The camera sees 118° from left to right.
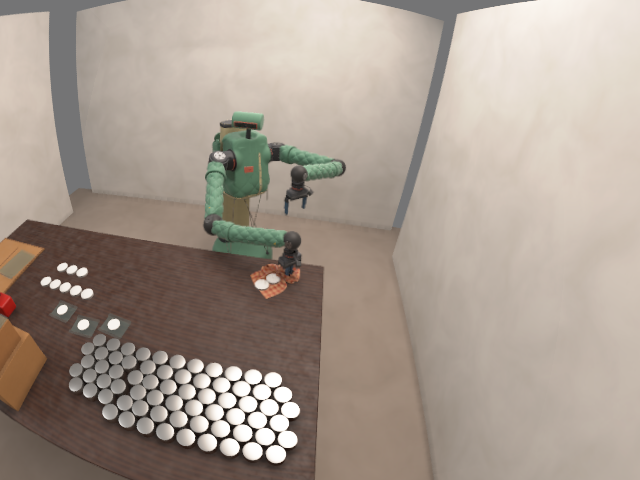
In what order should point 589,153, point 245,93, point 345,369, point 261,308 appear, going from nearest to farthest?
point 589,153, point 261,308, point 345,369, point 245,93

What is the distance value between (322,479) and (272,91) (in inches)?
120.73

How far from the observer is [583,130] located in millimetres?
769

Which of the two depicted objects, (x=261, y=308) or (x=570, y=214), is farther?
(x=261, y=308)

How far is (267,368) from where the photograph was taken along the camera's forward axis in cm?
111.2

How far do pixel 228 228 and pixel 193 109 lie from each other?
198.5 centimetres

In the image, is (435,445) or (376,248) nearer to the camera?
(435,445)

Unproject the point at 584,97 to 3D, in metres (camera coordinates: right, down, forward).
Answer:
(0.945, -0.509, 0.743)

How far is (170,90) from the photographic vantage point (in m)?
2.67

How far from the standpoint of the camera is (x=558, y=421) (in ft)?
2.28

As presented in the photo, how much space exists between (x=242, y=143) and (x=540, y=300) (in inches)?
74.72

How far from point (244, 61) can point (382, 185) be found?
189.1 cm

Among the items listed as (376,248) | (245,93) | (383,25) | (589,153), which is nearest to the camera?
(589,153)

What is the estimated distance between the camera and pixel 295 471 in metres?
0.80

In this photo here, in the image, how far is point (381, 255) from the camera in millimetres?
3111

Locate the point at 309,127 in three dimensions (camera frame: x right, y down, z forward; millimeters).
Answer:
(-103, -1099, 2906)

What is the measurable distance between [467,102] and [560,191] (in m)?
1.07

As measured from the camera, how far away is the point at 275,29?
2361 millimetres

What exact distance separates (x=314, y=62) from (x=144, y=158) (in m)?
2.16

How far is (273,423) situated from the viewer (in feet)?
2.95

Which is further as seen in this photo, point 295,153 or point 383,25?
point 383,25

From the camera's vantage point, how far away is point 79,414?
75.5cm

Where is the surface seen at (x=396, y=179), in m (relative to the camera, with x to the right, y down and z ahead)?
(0.809, -0.640, 3.181)
